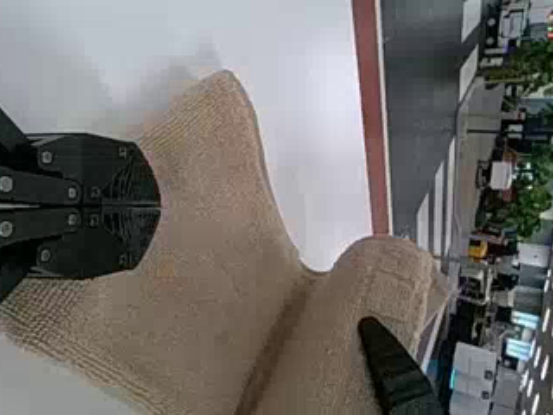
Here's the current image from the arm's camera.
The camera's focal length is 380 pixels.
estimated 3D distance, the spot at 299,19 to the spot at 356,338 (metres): 0.27
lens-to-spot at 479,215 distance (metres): 7.89
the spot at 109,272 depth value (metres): 0.18
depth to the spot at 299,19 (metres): 0.34
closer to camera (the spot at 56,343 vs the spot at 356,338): spot at 56,343
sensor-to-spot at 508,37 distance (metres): 7.14
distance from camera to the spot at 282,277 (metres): 0.31
